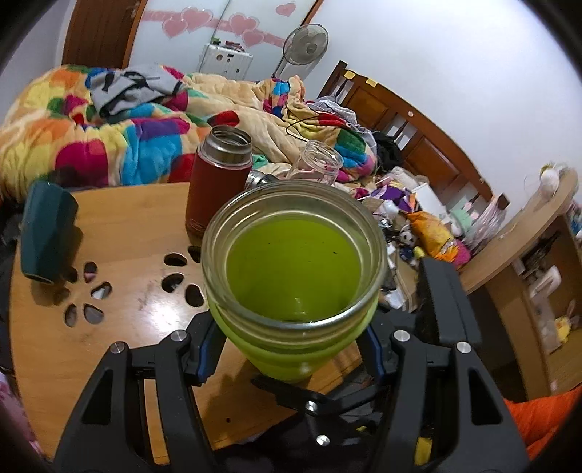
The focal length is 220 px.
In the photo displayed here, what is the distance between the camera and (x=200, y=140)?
1.568 ft

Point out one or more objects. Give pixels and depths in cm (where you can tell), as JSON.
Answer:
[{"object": "round wooden table", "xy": [120, 328], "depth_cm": 15.1}, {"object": "tall lime-green cup", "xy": [295, 277], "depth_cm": 11.8}, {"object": "dark teal cup", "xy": [46, 233]}]

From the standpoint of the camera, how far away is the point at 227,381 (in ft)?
0.553

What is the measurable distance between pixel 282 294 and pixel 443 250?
0.815 metres

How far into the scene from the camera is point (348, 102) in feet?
4.507

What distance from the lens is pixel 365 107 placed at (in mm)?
1280

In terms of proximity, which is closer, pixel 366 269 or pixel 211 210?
pixel 366 269

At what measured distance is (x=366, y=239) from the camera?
81 mm

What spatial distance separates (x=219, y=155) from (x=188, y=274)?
13.0cm

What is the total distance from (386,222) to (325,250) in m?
0.737

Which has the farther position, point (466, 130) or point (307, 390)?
point (466, 130)

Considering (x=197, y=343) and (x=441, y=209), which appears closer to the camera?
(x=197, y=343)

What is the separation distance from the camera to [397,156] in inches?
40.10

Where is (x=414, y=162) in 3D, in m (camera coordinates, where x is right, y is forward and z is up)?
(0.720, 1.117, 0.422)

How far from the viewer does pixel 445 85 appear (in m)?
0.837

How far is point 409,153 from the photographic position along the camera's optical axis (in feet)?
3.716

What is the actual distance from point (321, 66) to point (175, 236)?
6.502 ft

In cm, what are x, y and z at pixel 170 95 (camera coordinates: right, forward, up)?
(-39.0, 54.0, 45.2)
